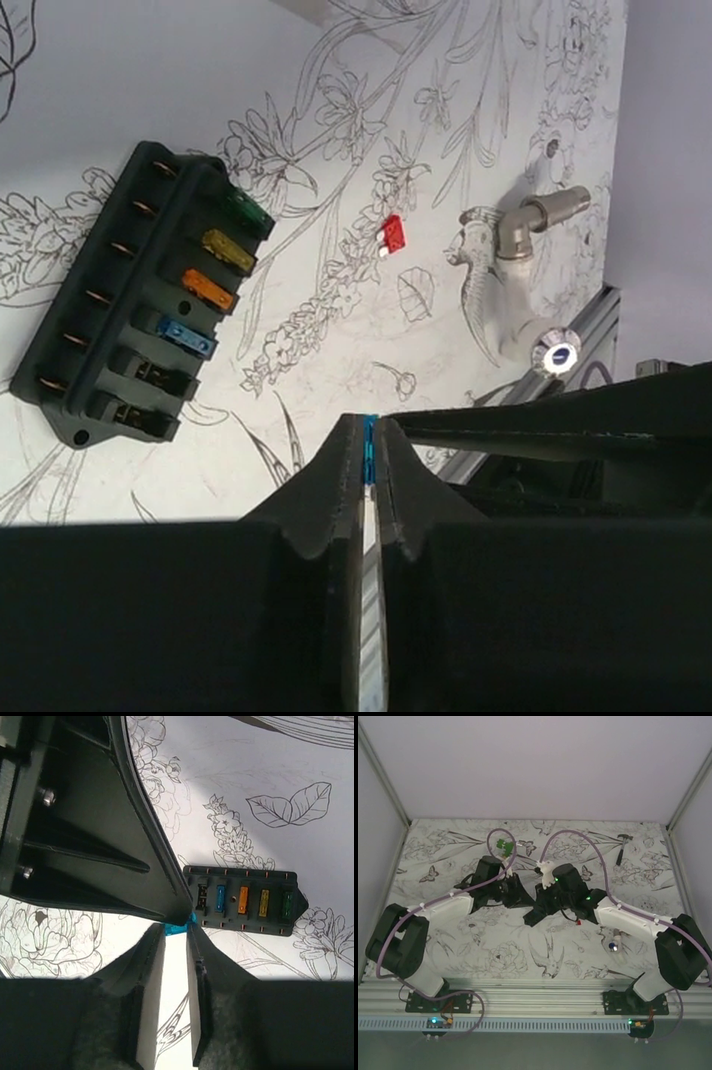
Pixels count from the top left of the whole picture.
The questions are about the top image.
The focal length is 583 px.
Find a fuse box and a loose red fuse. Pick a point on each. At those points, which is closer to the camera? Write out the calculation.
Fuse box: pixel (139, 305), depth ≈ 18.1 cm
Loose red fuse: pixel (392, 234), depth ≈ 32.0 cm
Comparison: 18.1 < 32.0
Closer: fuse box
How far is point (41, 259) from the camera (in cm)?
17.9
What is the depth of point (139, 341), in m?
0.184
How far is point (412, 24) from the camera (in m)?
0.294
